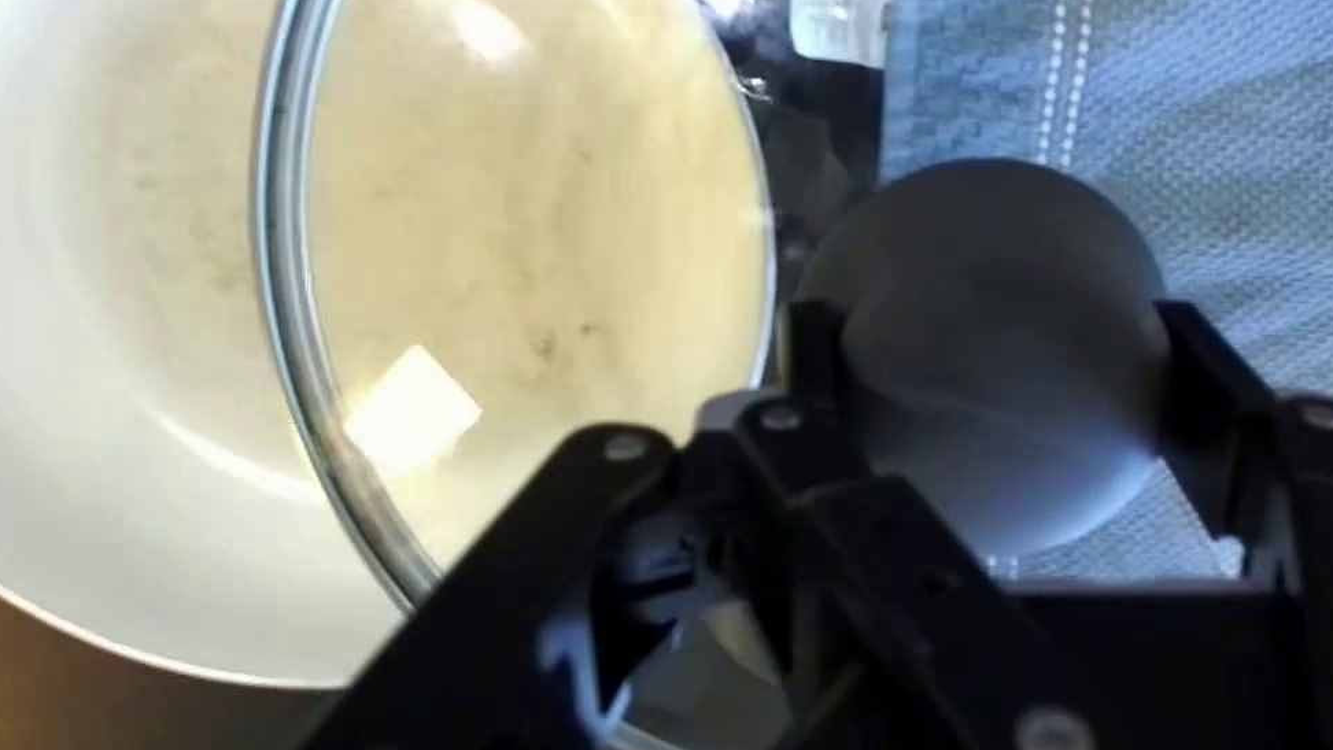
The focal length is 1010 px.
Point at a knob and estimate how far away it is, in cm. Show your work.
Position in the image: (989, 235)
Edge pixels: (932, 166), (1084, 534)
Apparent span = sqrt((1084 - 932)^2 + (534 - 166)^2) = 398 px
Real span ≈ 6.2 cm
Distance from the camera = focal length * real span / apparent span = 1010 * 6.2 / 398 = 15.7 cm
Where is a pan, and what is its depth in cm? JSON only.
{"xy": [103, 187], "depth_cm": 32.5}
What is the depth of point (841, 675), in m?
0.089
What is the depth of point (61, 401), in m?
0.319
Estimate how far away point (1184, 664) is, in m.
0.088
